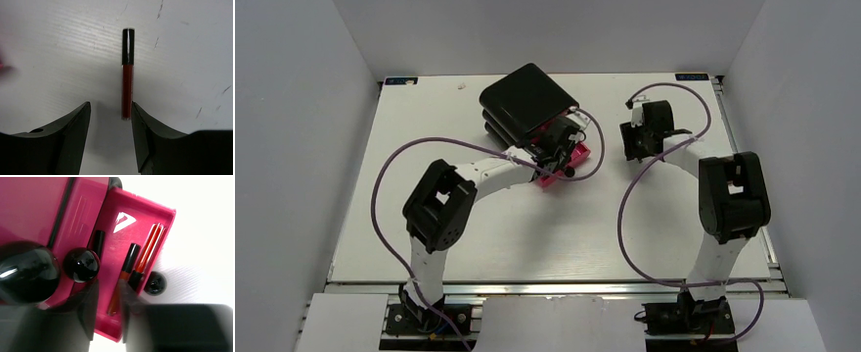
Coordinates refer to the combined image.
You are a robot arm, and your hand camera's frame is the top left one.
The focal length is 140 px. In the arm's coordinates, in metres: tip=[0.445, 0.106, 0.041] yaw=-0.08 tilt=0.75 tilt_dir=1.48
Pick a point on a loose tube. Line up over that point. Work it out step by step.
Loose tube: at (127, 73)
Where the gripper would land: (111, 100)
Error right in the image ≈ 0.019 m
Error up in the image ≈ 0.033 m
Image right, in the arm's axes = (cos(yaw), sin(yaw)) = (cos(-0.08), sin(-0.08)) = (0.997, -0.080)
Image up, in the arm's axes = (-sin(yaw), cos(yaw)) = (0.080, 0.997)
Move = error right × image right + error up × image up = 0.019 × (0.997, -0.080) + 0.033 × (0.080, 0.997) = (0.022, 0.031) m
Target = tip + move = (0.445, 0.106) + (0.022, 0.031) = (0.467, 0.137) m
Length of the move = √(0.022² + 0.031²) = 0.038 m
Lined up before the move (within 0.02 m)? 0.038 ≥ 0.02, so no
